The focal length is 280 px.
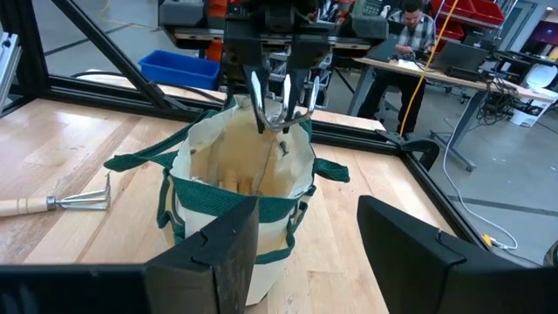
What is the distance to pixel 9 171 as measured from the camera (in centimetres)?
35.3

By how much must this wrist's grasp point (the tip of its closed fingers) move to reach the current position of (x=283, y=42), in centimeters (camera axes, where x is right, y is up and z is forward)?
(-0.7, 11.7, 12.9)

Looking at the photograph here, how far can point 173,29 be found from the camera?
220 mm

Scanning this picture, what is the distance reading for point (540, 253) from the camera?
1.81m

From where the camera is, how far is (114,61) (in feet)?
1.57

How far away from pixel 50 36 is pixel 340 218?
3917 millimetres

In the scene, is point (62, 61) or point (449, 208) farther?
point (62, 61)

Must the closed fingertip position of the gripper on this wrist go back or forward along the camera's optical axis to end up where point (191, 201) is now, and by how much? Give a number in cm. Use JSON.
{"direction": "forward", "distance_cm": 8.6}

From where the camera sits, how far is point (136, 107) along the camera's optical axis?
529mm

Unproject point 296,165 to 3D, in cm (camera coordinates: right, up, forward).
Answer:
(1.6, -0.6, 26.2)

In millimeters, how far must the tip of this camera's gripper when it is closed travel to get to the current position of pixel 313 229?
287

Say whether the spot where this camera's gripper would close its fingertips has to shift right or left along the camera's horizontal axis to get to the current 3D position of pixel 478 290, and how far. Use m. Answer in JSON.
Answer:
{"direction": "right", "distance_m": 0.025}

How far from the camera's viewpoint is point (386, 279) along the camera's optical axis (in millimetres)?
84

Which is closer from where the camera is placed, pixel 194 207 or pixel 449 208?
pixel 194 207

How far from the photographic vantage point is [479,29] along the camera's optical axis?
3.87 m

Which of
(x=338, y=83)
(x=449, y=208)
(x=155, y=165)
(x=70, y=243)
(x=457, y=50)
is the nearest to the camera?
(x=70, y=243)

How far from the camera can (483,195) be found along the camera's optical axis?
2.27m

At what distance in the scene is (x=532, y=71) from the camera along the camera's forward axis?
3394 millimetres

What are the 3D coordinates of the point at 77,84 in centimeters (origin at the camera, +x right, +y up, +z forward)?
(-39.3, 14.4, 54.0)

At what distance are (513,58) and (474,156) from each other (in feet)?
5.17

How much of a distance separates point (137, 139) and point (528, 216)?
279.3 cm

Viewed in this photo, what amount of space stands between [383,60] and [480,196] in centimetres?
135.9

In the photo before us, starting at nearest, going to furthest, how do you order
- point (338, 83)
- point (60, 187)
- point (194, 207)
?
1. point (194, 207)
2. point (60, 187)
3. point (338, 83)

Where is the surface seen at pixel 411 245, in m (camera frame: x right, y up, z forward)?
(0.033, -0.022, 0.070)

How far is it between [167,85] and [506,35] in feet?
18.48

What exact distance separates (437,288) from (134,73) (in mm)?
552

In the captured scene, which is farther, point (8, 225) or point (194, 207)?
point (8, 225)
